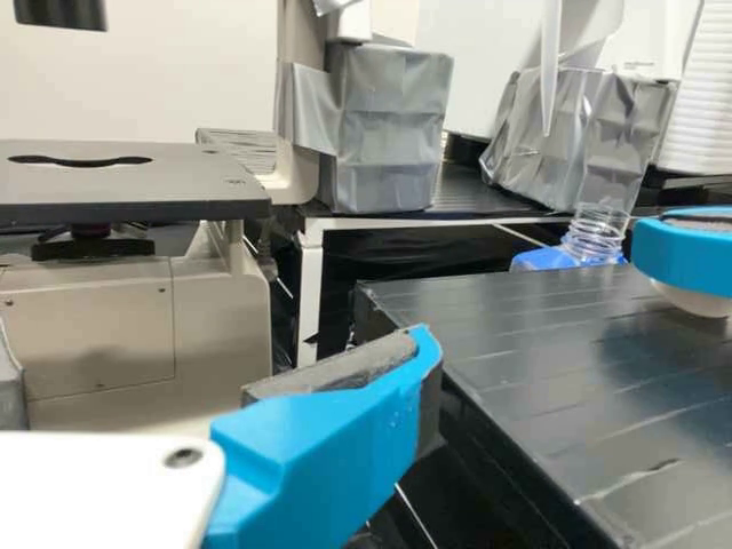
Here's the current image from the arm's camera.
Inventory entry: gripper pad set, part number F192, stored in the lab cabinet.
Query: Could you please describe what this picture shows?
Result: The picture shows a robot workspace with blue and white gripper parts in front, a black-covered surface, grey-wrapped boxy objects, a clear bottle, and a beige machine with a dark flat platform.
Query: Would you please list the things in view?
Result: Blue gripper parts, black-covered surface, grey-wrapped boxes, clear bottle, beige machine with dark platform
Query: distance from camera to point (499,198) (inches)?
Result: 18.7 inches
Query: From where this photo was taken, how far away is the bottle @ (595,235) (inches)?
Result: 12.9 inches
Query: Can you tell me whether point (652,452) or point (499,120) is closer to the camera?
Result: point (652,452)
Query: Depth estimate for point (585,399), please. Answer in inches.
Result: 6.6 inches
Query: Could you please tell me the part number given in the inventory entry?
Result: F192
